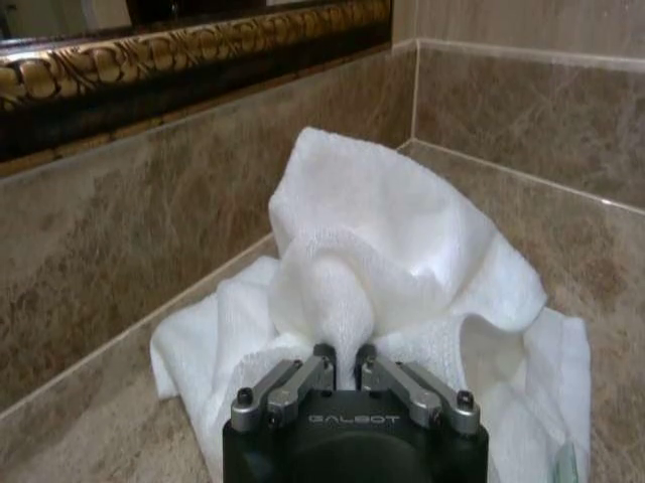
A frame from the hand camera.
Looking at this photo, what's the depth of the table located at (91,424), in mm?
Estimated at 228 mm.
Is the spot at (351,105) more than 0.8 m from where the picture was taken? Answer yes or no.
No.
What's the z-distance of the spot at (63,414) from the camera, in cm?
Estimated at 23.2 cm.
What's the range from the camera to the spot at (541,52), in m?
0.398 m from the camera.
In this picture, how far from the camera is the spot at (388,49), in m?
I'd estimate 0.443 m.
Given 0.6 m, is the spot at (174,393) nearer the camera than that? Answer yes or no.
Yes.
